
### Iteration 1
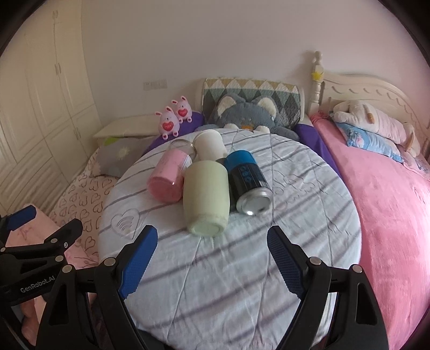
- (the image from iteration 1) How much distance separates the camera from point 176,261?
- 0.223 meters from the camera.

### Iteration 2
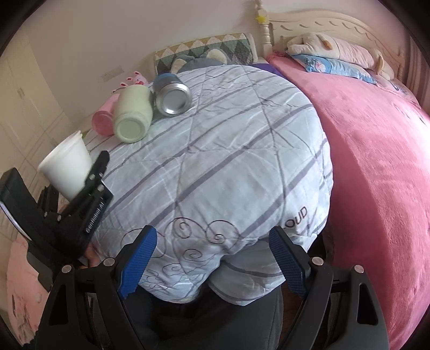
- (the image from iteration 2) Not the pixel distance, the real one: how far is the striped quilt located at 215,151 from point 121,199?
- 0.127 meters
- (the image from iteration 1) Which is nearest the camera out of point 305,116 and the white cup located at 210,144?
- The white cup located at 210,144 is closer.
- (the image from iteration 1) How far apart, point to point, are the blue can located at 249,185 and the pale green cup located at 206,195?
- My estimate is 0.067 meters.
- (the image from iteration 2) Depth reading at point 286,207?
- Approximately 0.146 meters.
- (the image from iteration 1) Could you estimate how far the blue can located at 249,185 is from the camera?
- 0.251 meters, roughly.
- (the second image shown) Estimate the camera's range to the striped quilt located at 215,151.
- Maybe 0.189 meters.
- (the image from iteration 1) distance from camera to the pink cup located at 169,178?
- Roughly 0.273 meters.
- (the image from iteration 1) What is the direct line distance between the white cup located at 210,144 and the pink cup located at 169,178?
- Just about 0.125 meters.
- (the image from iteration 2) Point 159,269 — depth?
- Estimated at 0.168 meters.
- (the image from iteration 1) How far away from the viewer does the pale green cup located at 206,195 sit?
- About 0.235 meters.
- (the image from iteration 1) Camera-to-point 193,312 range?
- I'd estimate 0.166 meters.
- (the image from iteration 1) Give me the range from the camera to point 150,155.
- 0.436 meters from the camera.
